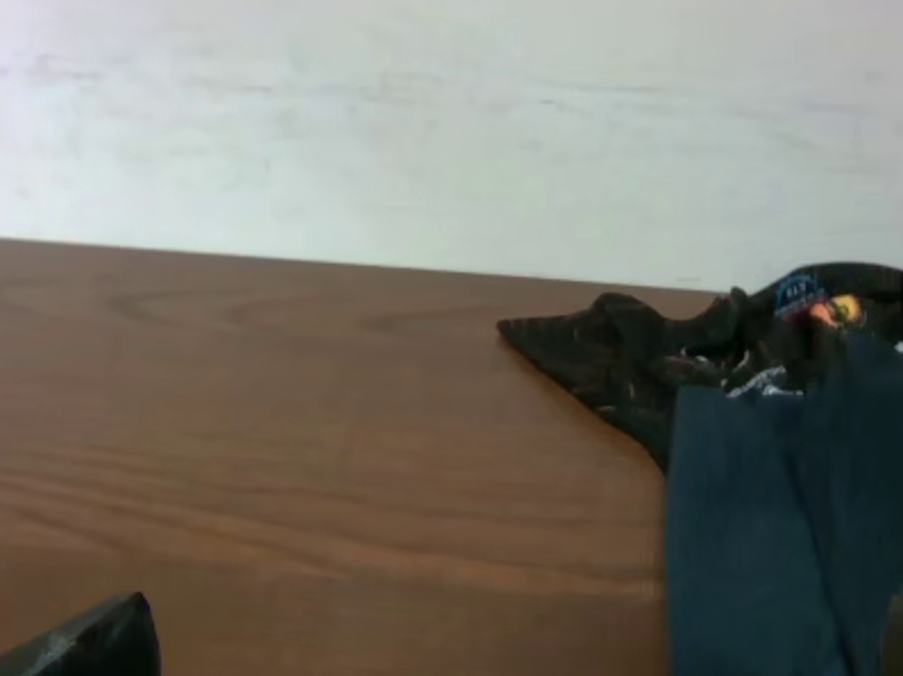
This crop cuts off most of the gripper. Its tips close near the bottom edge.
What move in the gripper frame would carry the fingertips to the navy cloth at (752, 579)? 94 mm right, 120 mm down, 161 mm forward
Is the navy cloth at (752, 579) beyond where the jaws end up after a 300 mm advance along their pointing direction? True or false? false
